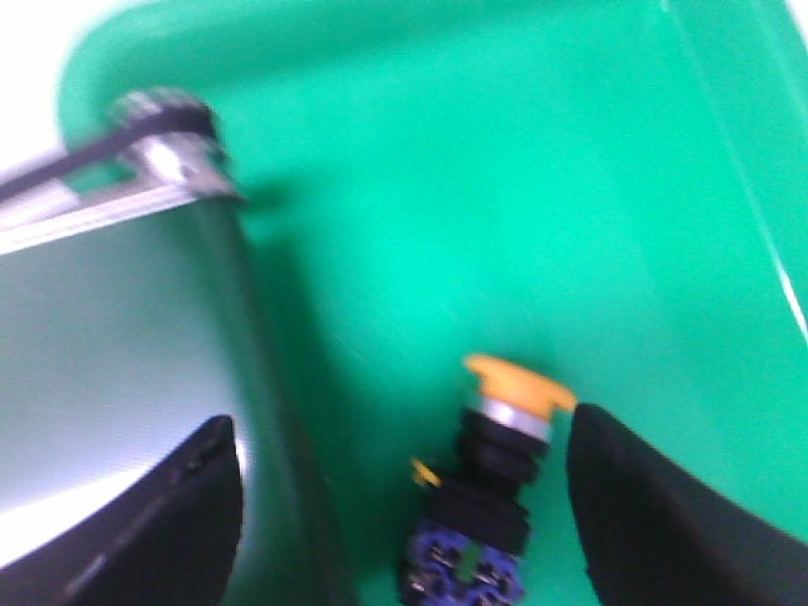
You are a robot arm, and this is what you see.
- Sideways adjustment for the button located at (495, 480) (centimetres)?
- 2.6 cm to the right or so.
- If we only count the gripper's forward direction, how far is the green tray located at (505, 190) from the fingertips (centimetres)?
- I'd say 14.4 cm.
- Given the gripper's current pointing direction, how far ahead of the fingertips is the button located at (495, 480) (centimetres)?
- 6.1 cm in the pointing direction.
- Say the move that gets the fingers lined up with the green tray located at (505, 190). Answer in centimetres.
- Roughly 3.7 cm to the right and 2.2 cm up.
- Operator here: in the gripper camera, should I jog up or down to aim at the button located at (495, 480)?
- Move the hand down.
